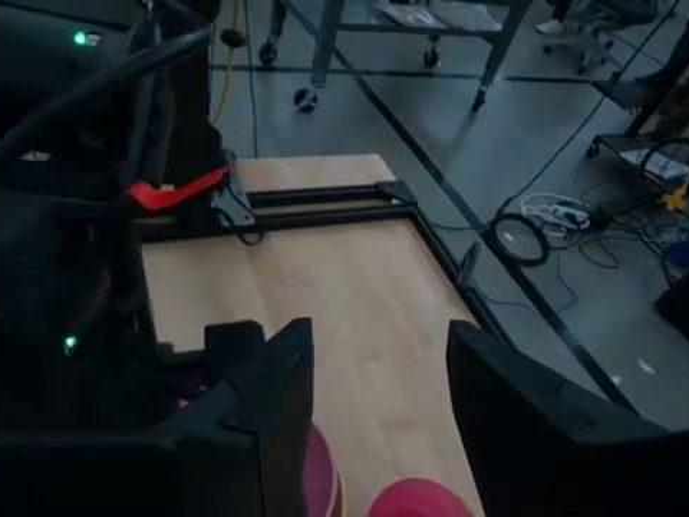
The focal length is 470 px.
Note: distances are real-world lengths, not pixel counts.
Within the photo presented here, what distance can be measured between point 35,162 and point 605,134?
331.8 cm

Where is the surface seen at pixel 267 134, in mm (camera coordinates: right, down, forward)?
(-371, -598, 2230)

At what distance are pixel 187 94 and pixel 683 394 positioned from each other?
1935 millimetres

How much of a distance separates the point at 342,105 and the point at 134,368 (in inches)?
99.24

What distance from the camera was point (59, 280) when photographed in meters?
0.172

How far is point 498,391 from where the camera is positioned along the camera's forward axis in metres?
0.076

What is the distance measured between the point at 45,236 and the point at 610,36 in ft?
16.233

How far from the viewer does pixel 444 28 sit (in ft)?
8.365

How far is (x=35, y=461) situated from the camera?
34 mm

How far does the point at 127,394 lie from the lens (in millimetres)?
221

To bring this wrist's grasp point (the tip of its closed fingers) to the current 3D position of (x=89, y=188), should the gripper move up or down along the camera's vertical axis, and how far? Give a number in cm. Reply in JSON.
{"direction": "up", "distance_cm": 4.8}

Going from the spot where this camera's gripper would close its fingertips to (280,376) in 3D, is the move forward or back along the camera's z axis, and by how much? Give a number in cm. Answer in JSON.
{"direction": "back", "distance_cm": 3.4}

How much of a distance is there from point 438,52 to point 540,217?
176.4 cm

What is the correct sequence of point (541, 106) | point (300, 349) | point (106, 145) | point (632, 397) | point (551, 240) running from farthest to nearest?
point (541, 106)
point (551, 240)
point (632, 397)
point (106, 145)
point (300, 349)

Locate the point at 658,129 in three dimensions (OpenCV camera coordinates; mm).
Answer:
(1830, -751, 2750)

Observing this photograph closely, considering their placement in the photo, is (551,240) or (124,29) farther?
(551,240)

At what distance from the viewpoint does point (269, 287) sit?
649 mm

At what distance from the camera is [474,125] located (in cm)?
278.6

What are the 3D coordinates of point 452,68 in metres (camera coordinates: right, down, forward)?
(0.752, -1.324, 3.253)

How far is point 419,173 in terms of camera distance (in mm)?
2286

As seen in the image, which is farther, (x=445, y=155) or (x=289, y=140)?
(x=445, y=155)

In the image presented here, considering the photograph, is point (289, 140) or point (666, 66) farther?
point (666, 66)

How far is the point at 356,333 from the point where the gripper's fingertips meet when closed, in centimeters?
52.7

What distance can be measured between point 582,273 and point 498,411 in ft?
7.161

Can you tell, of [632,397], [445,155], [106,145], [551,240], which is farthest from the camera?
[445,155]

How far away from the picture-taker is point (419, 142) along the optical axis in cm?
248.9

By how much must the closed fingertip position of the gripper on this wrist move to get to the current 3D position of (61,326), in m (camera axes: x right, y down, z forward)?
(-0.107, 0.005, 0.050)
